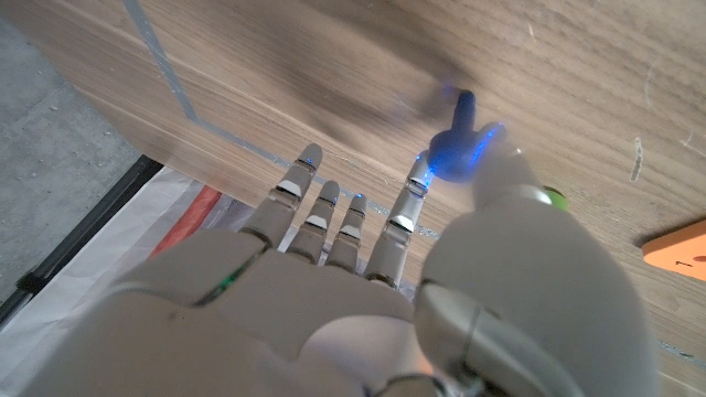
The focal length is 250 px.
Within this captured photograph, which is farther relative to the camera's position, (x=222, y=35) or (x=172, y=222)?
(x=172, y=222)

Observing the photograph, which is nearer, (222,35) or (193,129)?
(222,35)

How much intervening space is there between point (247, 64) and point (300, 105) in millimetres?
50

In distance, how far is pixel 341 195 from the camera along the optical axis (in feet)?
1.08

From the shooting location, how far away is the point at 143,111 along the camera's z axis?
349 millimetres

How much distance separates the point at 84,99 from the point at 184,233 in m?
0.25

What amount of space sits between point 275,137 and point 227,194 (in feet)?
1.00

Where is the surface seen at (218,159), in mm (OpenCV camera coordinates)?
(-215, -69, 384)

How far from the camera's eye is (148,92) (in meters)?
0.30

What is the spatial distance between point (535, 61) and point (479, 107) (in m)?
0.04

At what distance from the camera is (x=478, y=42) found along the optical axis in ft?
0.42

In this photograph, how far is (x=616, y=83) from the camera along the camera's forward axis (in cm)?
12.2

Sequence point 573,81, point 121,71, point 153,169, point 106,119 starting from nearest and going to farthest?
point 573,81, point 121,71, point 106,119, point 153,169

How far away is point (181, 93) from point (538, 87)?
33.0 cm

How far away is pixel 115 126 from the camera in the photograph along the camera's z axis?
437 millimetres

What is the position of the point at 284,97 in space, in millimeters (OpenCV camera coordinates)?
(-65, -90, 218)

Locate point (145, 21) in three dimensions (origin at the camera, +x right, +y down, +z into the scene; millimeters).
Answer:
(-177, -143, 206)

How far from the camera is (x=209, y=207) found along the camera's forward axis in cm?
52.4

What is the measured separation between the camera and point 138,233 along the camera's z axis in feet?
1.56

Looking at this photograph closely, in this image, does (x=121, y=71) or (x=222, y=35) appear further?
(x=121, y=71)

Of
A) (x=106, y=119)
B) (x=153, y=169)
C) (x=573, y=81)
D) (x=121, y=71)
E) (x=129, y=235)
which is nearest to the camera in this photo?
(x=573, y=81)

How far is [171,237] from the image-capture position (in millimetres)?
488

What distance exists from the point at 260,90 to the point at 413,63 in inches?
5.55
